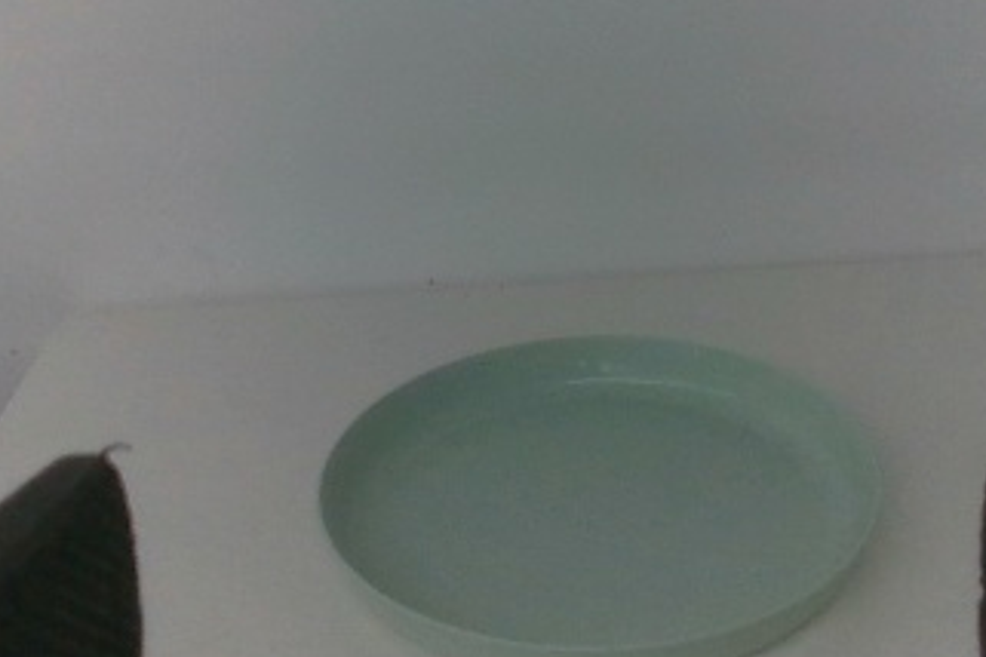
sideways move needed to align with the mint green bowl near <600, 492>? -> Roughly 2.5cm to the right.
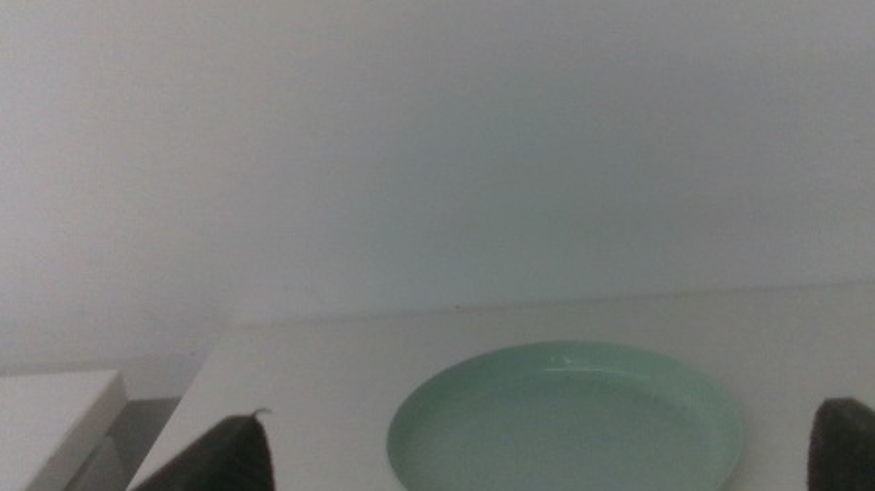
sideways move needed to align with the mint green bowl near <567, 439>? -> Roughly 2.5cm to the right.
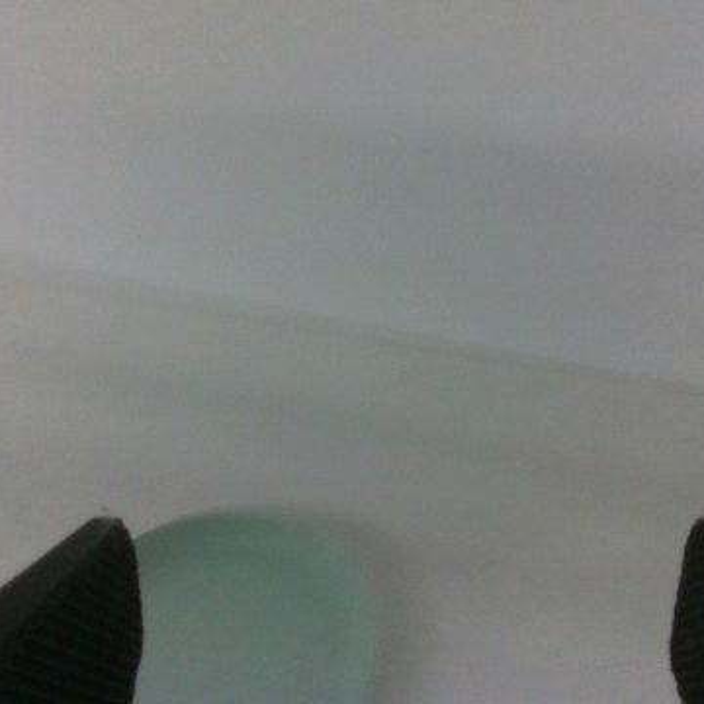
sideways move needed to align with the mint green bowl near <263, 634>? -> Roughly 6.0cm to the left.
